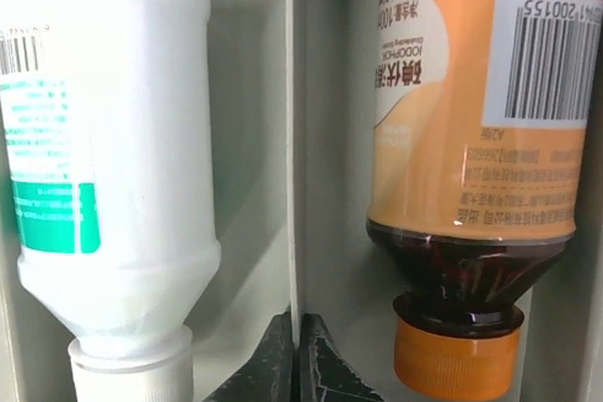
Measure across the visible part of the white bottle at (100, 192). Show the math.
Physical size ≈ 4.1 cm
Edges: (12, 196), (212, 188)
Size in the image = sqrt((212 - 12)^2 + (196 - 188)^2) = 200 px
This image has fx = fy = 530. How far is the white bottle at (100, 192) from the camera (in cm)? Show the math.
Distance = focal length * physical size / size in the image = 530 * 4.1 / 200 = 10.9 cm
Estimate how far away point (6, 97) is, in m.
0.101
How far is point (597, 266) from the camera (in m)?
0.127
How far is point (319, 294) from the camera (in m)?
0.155
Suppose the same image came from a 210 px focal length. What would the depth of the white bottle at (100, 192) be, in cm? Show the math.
Distance = focal length * physical size / size in the image = 210 * 4.1 / 200 = 4.3 cm
